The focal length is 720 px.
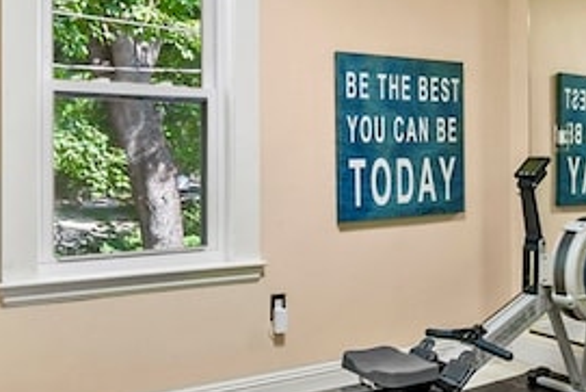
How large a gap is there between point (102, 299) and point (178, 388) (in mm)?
585

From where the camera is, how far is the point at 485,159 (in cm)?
454

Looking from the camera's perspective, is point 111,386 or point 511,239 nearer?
point 111,386

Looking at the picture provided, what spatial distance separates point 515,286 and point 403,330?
3.08 ft

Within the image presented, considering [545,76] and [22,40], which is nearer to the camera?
[22,40]

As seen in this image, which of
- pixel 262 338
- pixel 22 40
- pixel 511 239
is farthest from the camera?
pixel 511 239

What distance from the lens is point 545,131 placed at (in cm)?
444

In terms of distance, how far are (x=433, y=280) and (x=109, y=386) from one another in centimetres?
194

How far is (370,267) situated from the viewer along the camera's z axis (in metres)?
4.13

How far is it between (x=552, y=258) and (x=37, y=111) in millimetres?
2548

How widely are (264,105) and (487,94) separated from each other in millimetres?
1590

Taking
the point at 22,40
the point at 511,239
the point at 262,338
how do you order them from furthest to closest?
the point at 511,239, the point at 262,338, the point at 22,40

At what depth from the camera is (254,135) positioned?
3.74 metres

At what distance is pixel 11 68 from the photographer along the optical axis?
3212 mm

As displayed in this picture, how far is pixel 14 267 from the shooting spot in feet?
10.7

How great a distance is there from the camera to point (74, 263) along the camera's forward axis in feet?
11.4

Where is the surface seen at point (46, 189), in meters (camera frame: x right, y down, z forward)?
(-1.08, -0.04, 3.37)

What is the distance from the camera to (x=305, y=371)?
3935 mm

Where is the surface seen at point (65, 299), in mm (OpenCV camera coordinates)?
(-986, 451, 3358)

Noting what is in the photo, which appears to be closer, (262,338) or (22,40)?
(22,40)

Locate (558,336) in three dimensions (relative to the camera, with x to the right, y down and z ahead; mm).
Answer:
(1427, 750, 3769)

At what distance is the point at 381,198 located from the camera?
13.5ft

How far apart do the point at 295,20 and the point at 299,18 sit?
0.10 feet
